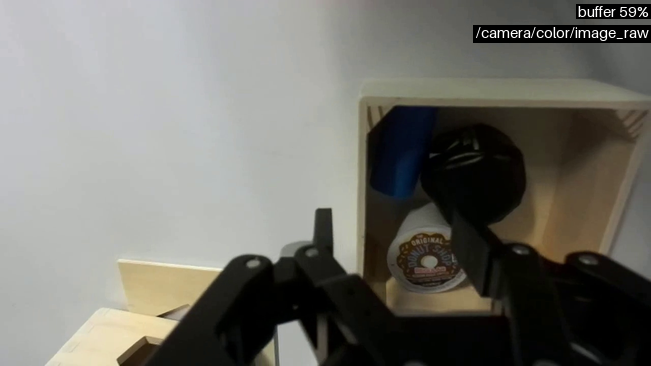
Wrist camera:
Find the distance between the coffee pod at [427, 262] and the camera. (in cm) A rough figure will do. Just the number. 22
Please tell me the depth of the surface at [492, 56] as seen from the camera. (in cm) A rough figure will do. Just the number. 21
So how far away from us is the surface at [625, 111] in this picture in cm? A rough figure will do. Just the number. 18
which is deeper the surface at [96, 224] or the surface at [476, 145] surface at [96, 224]
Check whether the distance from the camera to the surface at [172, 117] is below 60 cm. Yes.
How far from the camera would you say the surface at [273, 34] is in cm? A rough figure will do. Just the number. 22
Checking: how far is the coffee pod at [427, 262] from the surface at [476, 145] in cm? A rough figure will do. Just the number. 8
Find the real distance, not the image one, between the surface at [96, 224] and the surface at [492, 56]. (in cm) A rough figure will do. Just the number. 32
